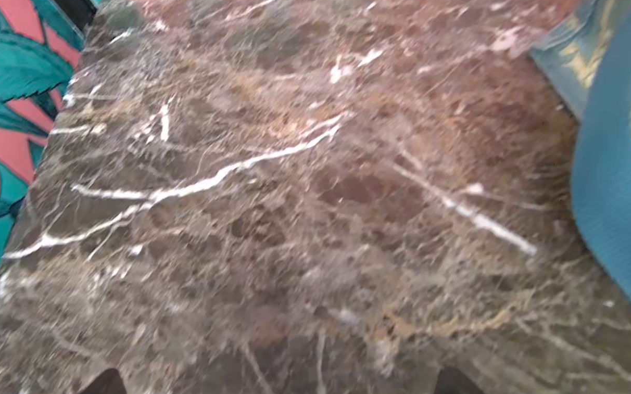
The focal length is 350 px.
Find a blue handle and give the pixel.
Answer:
(630, 219)

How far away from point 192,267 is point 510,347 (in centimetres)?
17.9

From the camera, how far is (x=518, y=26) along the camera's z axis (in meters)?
0.258

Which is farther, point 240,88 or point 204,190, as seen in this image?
point 240,88

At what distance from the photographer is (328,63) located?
11.10 inches

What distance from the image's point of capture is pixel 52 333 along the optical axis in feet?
0.728

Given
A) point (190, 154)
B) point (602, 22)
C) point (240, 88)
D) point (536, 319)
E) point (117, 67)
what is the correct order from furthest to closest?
point (117, 67) > point (240, 88) > point (190, 154) > point (602, 22) > point (536, 319)

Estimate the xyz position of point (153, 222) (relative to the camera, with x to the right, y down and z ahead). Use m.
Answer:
(-0.119, 0.017, 0.246)

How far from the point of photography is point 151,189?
0.260m

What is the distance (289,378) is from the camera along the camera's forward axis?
7.30 inches

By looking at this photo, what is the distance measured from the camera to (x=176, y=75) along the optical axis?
0.314 metres

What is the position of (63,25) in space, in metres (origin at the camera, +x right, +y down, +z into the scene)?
(-0.328, -0.209, 0.415)

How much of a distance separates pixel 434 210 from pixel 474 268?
0.117 ft

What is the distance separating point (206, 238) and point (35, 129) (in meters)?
0.295

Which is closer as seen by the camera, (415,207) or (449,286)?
(449,286)

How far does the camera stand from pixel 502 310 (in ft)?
0.600

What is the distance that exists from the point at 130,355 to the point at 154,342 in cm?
1.7

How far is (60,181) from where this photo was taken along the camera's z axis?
0.282 m
